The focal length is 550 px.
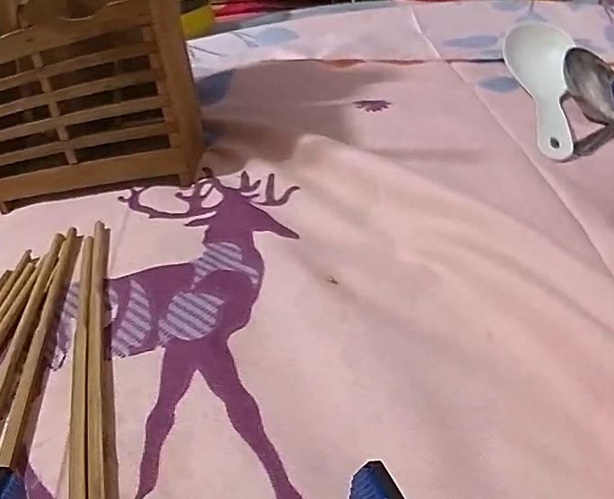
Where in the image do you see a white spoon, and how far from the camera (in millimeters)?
[538, 72], 398 millimeters

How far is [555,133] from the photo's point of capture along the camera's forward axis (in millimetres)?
321

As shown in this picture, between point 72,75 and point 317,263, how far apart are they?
0.18 m

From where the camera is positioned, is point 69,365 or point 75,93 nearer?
point 69,365

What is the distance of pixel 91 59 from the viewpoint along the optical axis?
0.28 meters

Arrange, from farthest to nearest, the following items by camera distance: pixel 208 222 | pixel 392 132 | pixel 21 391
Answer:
pixel 392 132 → pixel 208 222 → pixel 21 391

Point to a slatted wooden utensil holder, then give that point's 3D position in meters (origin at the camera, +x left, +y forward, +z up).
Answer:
[72, 107], at (0.136, 0.303, 0.089)

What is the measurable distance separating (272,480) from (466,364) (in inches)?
3.09

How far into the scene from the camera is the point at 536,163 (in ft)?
0.99

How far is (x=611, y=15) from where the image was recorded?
0.51 meters

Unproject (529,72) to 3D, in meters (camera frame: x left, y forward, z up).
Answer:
(-0.181, 0.401, 0.144)

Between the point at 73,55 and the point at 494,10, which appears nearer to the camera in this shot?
the point at 73,55

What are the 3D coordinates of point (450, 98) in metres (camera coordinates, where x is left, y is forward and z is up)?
(-0.106, 0.381, 0.109)

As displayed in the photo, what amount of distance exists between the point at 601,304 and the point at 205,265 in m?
0.17

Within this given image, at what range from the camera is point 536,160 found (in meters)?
0.30

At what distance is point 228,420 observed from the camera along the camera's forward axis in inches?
6.96

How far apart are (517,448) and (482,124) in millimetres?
242

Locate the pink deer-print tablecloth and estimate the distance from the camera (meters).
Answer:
(457, 340), 0.194 meters

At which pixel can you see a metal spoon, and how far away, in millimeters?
(592, 90), 356 millimeters

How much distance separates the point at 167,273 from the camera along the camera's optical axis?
24.9cm

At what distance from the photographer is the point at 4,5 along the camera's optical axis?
314mm
